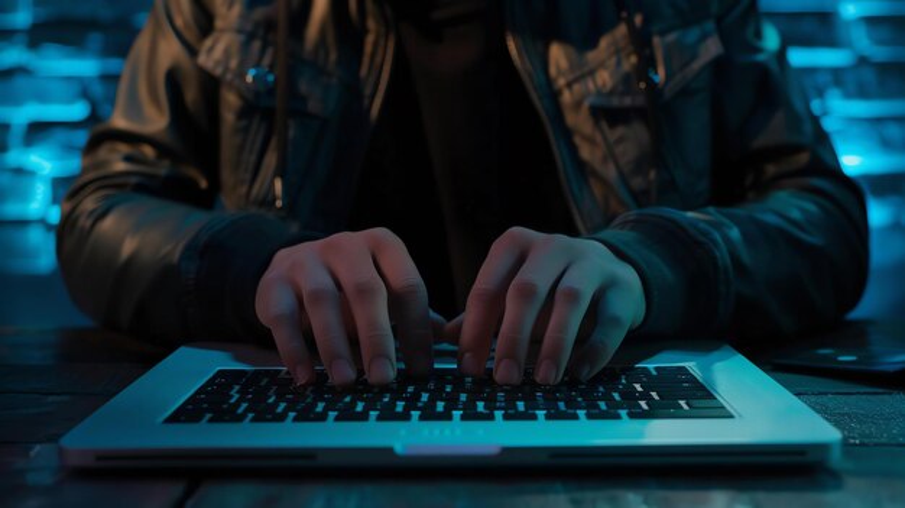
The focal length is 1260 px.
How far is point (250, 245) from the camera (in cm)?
73.5
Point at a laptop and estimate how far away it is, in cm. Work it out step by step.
Pixel: (448, 418)
Edge pixels: (61, 442), (836, 430)
Span in the image = √((836 − 61)² + (442 − 430)²) = 775 px
Physical span ≈ 32.3 cm
Depth = focal length × physical span / span in the image = 1260 × 32.3 / 775 = 52.5 cm
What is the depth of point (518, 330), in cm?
58.7
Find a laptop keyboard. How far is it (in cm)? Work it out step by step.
Pixel: (450, 397)
Edge pixels: (168, 418), (714, 397)
Span in the image = √((714 − 168)² + (418 − 397)²) = 546 px
Physical span ≈ 24.3 cm
Depth = focal length × physical span / span in the image = 1260 × 24.3 / 546 = 56.1 cm
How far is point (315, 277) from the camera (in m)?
0.62
